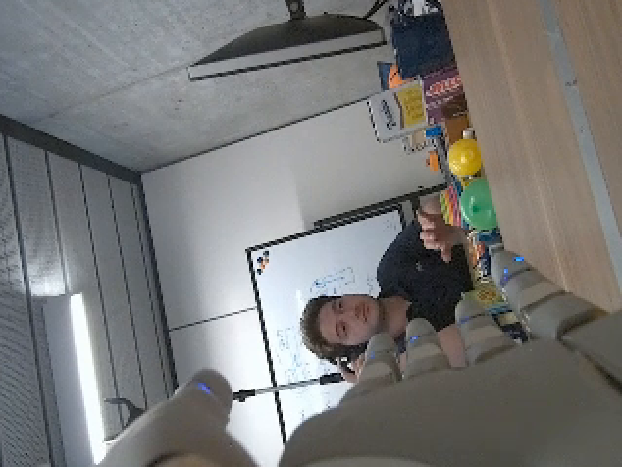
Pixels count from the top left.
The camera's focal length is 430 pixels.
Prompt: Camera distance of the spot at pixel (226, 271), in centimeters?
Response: 242.1 cm

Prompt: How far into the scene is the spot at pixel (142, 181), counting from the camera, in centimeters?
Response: 261.6 cm

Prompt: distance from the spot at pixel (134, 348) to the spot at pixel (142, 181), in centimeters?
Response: 92.3 cm

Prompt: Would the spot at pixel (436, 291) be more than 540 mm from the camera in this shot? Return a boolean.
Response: true

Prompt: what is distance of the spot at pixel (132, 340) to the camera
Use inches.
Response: 85.5 in

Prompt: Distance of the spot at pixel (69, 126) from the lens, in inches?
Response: 79.3 in

